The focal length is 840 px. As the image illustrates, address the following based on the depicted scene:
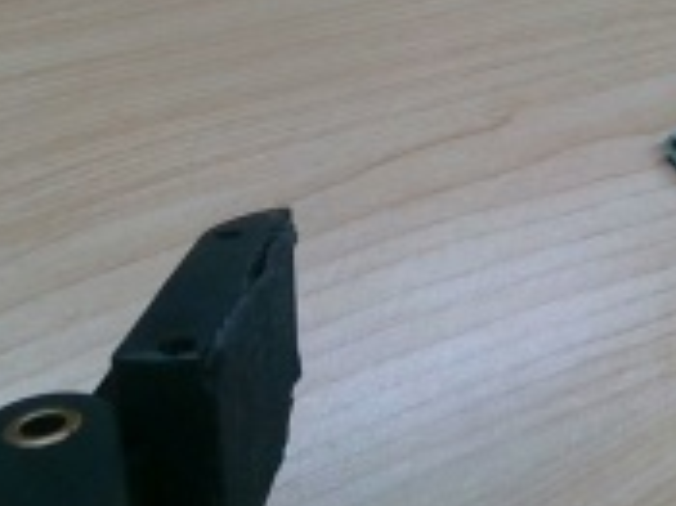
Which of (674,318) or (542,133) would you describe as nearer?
(674,318)

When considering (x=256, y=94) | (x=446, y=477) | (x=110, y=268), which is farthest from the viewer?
(x=256, y=94)

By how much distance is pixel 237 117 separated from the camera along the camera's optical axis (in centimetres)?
21.2

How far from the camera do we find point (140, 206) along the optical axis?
0.191 metres

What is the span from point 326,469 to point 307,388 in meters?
0.017

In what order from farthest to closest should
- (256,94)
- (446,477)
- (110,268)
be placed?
(256,94)
(110,268)
(446,477)

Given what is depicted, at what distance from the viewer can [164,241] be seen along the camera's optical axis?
7.31 inches

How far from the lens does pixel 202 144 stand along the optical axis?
205 mm

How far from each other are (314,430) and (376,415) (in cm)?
1.3

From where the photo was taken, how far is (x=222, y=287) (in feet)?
0.254

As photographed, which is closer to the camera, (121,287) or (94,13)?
(121,287)

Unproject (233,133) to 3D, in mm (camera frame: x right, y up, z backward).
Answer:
(-25, 30, -209)

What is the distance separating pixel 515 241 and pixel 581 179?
0.031 metres

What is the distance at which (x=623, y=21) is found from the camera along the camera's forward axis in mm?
262

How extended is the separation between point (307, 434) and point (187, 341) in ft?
0.318

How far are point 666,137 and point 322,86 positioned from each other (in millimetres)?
97

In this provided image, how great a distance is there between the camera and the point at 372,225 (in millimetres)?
196

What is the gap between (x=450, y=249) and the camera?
0.194m

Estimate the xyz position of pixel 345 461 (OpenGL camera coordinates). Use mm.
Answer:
(2, -39, -159)

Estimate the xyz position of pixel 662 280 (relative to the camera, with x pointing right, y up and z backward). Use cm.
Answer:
(7.8, -0.7, -19.5)

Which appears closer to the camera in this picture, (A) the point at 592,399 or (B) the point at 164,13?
(A) the point at 592,399

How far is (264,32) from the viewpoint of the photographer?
235 mm

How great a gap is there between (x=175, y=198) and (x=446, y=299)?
0.214ft
